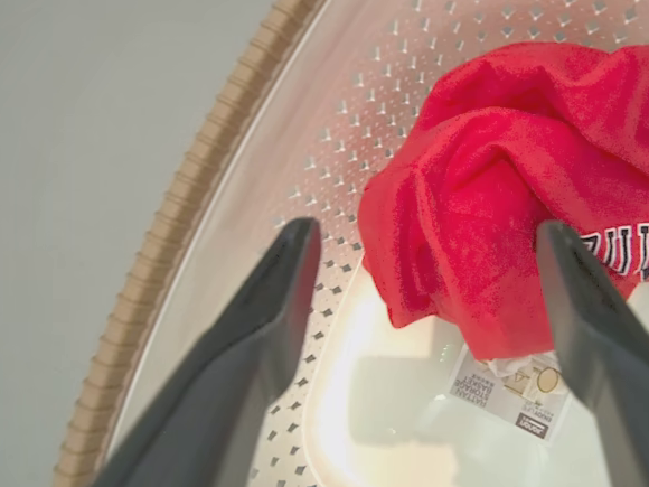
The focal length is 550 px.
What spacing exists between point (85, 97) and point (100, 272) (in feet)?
0.405

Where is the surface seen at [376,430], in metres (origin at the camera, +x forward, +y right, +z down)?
(0.305, 0.029, 0.102)

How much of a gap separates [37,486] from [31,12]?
0.329m

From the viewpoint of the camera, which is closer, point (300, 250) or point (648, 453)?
point (648, 453)

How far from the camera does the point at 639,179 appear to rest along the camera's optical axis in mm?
170

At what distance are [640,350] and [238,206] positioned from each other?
141 millimetres

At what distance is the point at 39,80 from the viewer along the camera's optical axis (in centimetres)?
41.6

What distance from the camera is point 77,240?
0.391m

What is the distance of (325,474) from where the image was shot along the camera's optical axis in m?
0.291

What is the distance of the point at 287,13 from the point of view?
0.557 ft

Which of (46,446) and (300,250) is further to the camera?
(46,446)

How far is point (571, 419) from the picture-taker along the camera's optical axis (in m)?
0.282

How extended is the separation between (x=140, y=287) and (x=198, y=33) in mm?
258

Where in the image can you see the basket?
(231,112)

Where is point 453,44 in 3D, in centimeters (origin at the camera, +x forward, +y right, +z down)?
(21.2, 5.2, -8.0)

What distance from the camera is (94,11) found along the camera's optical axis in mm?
409

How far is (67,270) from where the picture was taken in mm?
390

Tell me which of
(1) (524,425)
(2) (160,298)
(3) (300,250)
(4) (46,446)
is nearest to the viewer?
(3) (300,250)

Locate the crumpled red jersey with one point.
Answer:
(544,158)
